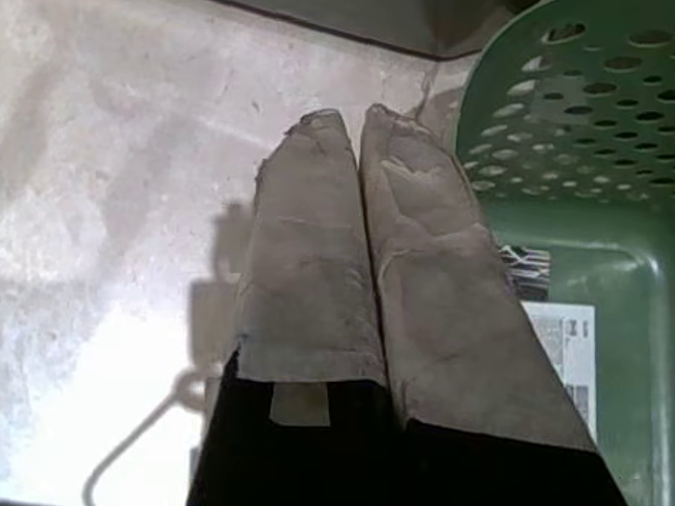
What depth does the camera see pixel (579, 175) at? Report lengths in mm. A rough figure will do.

The depth is 596mm.

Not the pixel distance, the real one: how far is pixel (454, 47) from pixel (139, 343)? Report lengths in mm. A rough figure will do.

About 294mm.

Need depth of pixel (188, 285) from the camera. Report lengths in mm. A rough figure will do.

Around 632mm.

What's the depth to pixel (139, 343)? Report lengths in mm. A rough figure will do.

622mm, roughly.

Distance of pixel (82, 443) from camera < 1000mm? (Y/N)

Y

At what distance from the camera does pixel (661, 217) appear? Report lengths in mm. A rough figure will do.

656mm, roughly.

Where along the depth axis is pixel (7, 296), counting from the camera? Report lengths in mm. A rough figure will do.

615mm or so.

